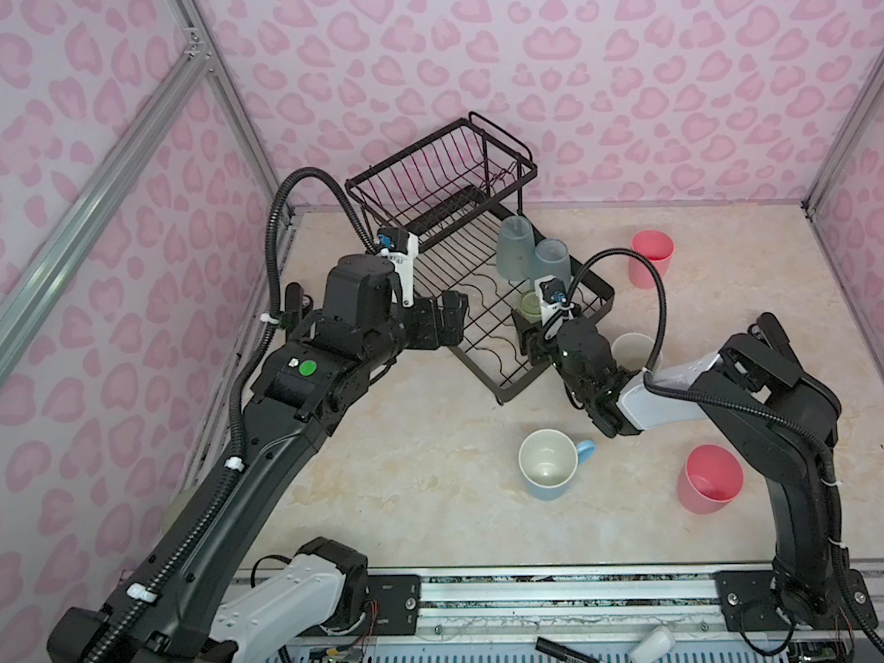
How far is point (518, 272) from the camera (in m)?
1.089
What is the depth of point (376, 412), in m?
0.934
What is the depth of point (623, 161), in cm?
118.0
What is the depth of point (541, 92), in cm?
105.6
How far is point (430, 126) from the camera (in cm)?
109.9
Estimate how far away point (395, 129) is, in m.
1.110
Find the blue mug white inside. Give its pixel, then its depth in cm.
(549, 458), 87.6 cm
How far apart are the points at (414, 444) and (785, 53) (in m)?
0.932
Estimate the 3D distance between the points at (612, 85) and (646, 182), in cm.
26.5
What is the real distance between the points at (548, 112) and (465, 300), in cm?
50.8
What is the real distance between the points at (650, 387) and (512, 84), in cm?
63.1
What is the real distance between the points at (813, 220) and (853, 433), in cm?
53.1
